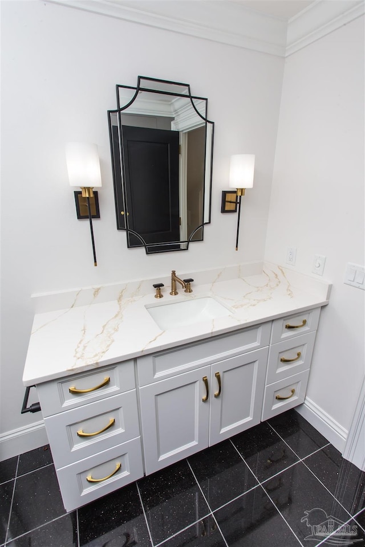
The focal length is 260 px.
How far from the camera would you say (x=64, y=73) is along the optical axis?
114cm

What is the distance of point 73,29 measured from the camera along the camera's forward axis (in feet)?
3.67

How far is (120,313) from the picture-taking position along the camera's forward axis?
1.32 m

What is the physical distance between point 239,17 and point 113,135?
0.95 m

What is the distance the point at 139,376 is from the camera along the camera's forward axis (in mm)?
1079

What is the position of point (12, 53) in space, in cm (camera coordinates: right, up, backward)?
(-70, 91, -105)

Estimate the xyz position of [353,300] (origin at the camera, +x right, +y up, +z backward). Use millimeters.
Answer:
(912, -145, -1365)

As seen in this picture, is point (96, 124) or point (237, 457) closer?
point (96, 124)

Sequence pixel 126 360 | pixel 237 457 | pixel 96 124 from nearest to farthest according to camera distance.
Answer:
pixel 126 360 → pixel 96 124 → pixel 237 457

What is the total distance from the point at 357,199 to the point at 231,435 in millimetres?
1419

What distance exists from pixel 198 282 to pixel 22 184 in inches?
43.0

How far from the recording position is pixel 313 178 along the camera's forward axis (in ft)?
4.84

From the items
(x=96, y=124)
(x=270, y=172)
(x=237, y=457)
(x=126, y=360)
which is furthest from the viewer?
(x=270, y=172)

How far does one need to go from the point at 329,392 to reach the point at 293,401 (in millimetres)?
223

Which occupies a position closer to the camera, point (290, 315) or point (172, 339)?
point (172, 339)

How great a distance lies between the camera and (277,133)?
1670mm

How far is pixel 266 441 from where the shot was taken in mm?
1555

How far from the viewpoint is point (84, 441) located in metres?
1.06

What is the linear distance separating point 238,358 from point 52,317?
3.16ft

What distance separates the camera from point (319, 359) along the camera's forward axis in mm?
1597

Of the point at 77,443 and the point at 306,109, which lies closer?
the point at 77,443

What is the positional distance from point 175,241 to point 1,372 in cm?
118

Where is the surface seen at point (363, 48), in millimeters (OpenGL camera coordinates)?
(828, 1035, -1173)
